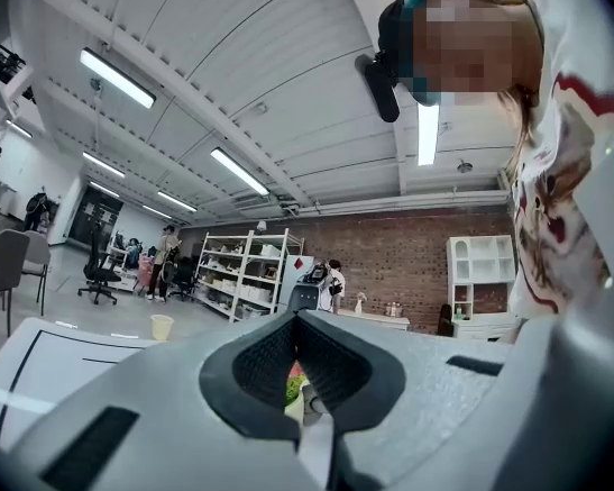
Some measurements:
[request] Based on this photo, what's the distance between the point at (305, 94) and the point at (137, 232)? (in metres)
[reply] The distance is about 6.240 metres.
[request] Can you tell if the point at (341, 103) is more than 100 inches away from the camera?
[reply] Nope.
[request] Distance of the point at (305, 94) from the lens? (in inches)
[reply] Looks like 57.2 inches.
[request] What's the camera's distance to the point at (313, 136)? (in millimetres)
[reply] The depth is 2048 millimetres.
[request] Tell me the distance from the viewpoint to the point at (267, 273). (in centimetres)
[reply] Estimated at 339.3 centimetres.
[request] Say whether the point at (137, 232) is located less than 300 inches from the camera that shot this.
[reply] Yep.
